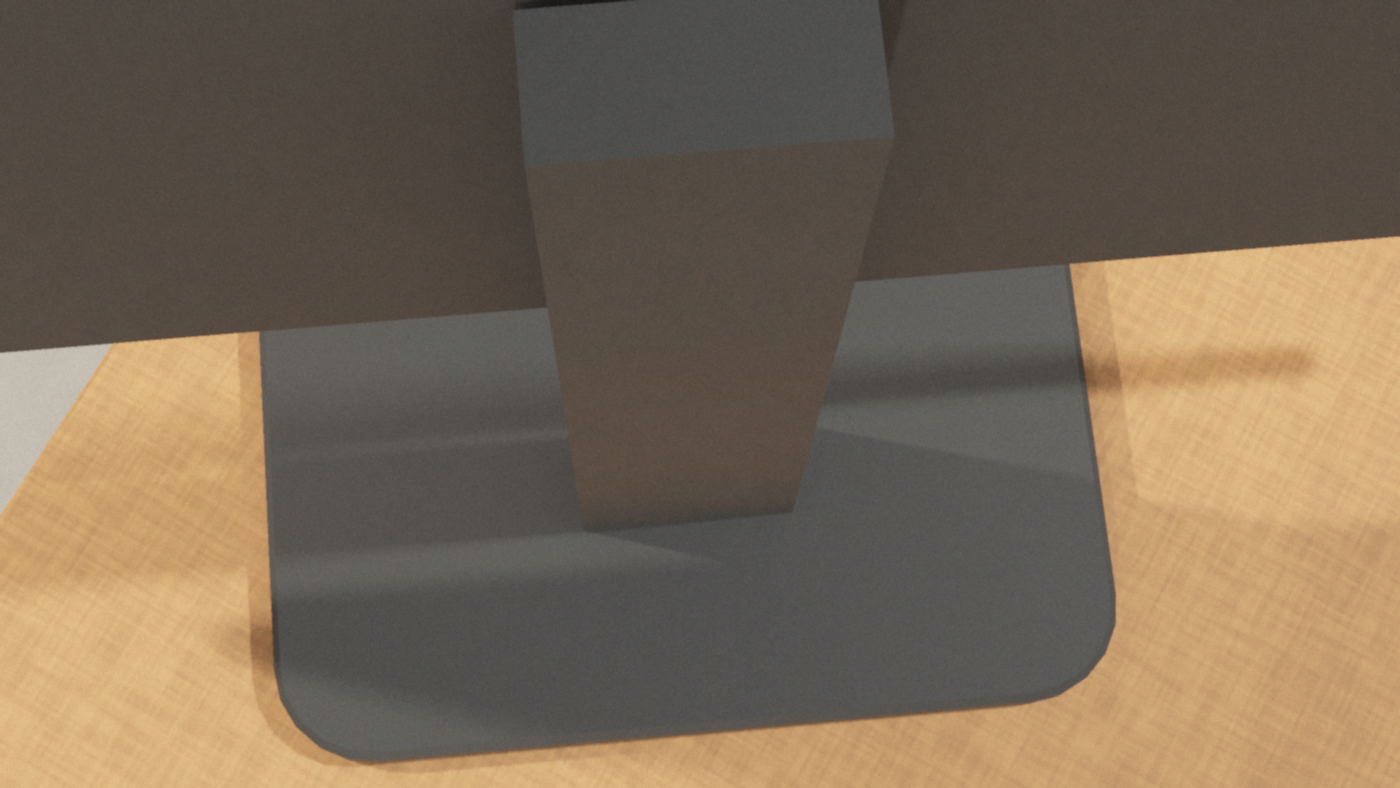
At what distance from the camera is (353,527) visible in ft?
1.96

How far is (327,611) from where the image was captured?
1.936 ft

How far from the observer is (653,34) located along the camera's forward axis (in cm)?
34.2

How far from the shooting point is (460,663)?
58.7 centimetres

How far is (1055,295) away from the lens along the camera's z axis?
2.020 ft

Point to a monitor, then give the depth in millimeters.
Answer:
(667, 319), 418 millimeters

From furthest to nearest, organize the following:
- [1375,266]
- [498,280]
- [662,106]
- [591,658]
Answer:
[1375,266] > [591,658] > [498,280] > [662,106]

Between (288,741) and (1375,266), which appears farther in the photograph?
(1375,266)

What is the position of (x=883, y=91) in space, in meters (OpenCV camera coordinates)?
(0.027, -0.045, 0.340)

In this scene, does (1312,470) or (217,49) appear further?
(1312,470)

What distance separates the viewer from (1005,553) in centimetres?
59.7

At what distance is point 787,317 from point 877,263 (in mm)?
66

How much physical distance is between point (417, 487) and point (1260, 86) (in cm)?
27.2

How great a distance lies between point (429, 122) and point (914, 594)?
25.2cm

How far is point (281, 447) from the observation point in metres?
0.60

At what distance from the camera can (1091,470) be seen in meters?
0.60

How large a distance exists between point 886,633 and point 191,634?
18.2cm

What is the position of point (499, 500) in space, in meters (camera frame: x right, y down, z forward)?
(-0.053, 0.028, 0.598)
